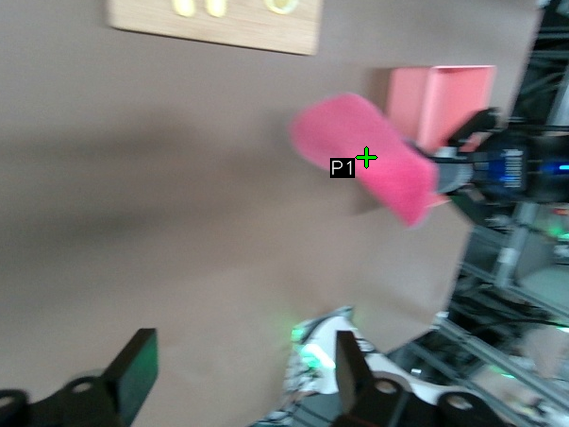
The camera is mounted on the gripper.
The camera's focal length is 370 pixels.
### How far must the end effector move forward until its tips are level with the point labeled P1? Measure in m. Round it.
Approximately 0.22 m.

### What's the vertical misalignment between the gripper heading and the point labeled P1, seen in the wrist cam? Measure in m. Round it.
0.09 m up.

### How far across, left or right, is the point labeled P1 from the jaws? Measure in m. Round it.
0.11 m right.

